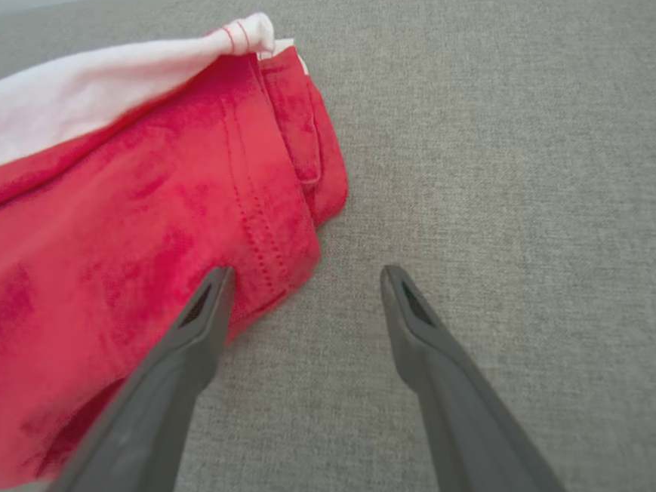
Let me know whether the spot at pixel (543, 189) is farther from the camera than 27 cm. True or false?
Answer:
false
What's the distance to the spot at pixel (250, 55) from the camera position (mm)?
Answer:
roughly 125 mm
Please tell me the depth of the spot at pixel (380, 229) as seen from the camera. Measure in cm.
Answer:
roughly 12.7 cm
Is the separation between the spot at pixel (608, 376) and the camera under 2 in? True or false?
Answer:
false
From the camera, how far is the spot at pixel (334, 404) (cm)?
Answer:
roughly 10.9 cm
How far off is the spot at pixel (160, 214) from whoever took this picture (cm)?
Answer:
roughly 10.7 cm
